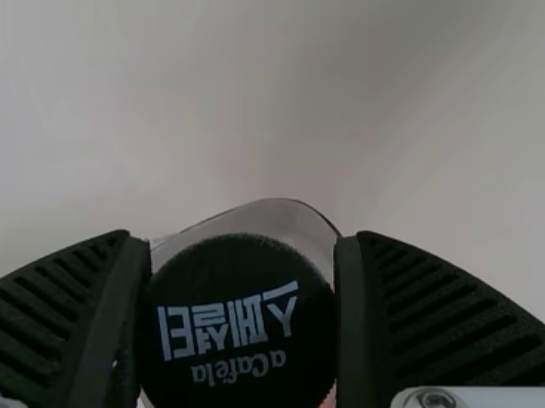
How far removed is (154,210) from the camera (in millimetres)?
346

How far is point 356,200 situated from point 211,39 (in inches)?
5.74

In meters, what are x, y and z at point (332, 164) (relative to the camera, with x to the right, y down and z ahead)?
(0.037, -0.024, 0.355)

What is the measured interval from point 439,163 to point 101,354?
302 millimetres

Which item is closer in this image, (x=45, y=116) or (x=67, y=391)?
(x=67, y=391)

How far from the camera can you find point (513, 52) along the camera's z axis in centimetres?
38.3

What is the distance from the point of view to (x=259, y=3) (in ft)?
1.292

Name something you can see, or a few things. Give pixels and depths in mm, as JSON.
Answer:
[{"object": "coffee bottle", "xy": [239, 395], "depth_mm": 107}]

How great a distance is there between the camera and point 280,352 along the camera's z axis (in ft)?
0.355

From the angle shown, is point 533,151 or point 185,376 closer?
point 185,376

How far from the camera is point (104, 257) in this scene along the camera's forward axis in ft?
0.374

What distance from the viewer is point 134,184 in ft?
1.150

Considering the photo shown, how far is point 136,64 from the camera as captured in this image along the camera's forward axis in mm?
377

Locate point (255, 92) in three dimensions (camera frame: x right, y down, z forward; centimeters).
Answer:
(-1.1, -7.2, 37.2)

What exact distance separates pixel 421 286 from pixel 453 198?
0.262 meters

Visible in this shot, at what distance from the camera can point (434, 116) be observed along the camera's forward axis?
0.367m

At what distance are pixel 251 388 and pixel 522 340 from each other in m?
0.048

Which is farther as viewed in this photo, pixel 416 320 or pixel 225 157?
pixel 225 157
